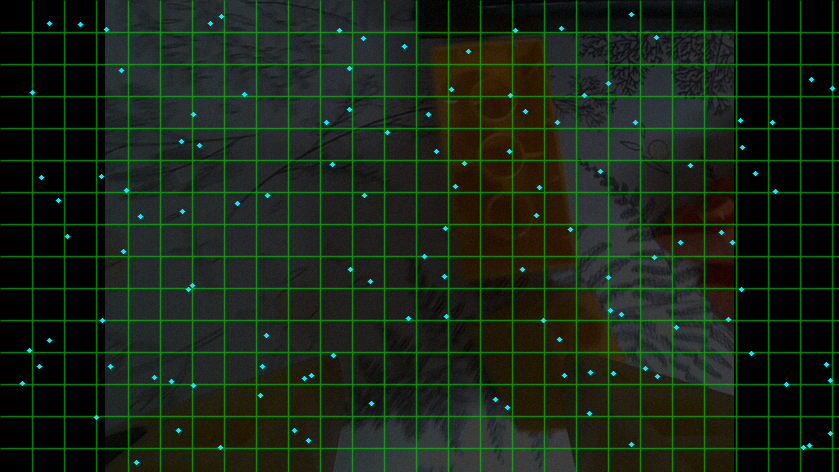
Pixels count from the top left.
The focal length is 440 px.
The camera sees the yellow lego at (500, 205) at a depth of 121mm.
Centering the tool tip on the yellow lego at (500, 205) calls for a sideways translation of 13mm to the right.
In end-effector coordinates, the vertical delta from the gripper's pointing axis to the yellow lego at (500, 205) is 21mm up.
